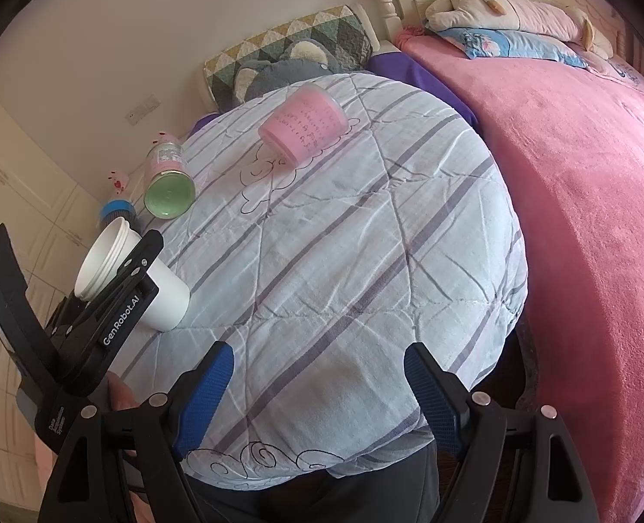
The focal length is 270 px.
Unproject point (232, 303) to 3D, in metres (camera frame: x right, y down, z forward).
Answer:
(-0.069, 0.032, 0.195)

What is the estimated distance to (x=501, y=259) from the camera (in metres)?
0.154

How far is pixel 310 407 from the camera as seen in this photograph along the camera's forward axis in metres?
0.136

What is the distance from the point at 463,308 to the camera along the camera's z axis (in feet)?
0.456

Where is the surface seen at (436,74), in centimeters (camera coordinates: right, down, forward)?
(33.6, -55.7, 58.8)

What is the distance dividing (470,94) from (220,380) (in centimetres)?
72.9

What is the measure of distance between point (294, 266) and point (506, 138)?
51.2cm

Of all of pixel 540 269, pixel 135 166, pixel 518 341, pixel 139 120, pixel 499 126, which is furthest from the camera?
pixel 135 166

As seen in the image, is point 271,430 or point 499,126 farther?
point 499,126

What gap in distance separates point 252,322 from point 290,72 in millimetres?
908

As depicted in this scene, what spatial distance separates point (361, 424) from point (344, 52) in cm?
109.5

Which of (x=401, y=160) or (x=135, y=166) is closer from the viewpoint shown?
(x=401, y=160)

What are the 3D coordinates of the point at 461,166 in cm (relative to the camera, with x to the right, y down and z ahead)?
(11.4, -7.9, 18.7)

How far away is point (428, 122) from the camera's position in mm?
229

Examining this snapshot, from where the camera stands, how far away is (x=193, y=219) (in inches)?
11.10

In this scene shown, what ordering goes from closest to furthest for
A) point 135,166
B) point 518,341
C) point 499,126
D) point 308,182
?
point 308,182 → point 499,126 → point 518,341 → point 135,166

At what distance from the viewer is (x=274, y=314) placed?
17.6cm

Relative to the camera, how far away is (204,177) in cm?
32.8

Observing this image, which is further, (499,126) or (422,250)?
(499,126)

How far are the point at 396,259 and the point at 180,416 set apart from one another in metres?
0.145

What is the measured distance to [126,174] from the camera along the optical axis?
1.327 meters

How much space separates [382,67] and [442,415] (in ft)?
2.973

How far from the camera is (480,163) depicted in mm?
186
